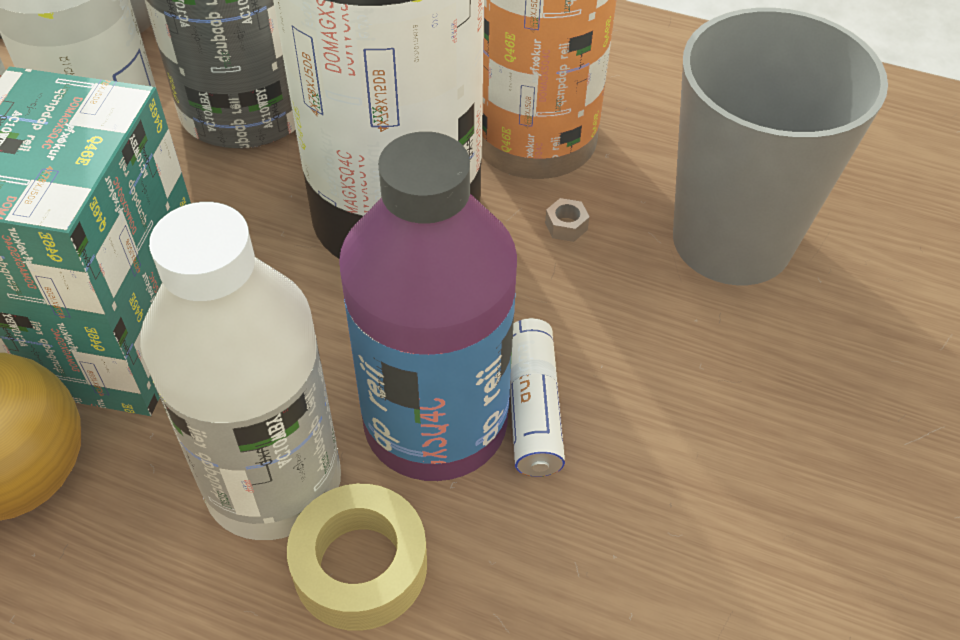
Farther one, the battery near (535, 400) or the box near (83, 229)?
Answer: the battery
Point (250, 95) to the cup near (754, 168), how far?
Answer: approx. 0.257 m
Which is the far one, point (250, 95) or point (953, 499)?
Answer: point (250, 95)
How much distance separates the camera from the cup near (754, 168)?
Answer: approx. 0.432 m
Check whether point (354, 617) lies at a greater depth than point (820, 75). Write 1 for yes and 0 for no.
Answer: 0
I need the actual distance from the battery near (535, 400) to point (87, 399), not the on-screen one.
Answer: approx. 0.198 m
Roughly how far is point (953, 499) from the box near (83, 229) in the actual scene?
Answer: approx. 0.366 m
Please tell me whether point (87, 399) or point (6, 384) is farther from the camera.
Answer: point (87, 399)
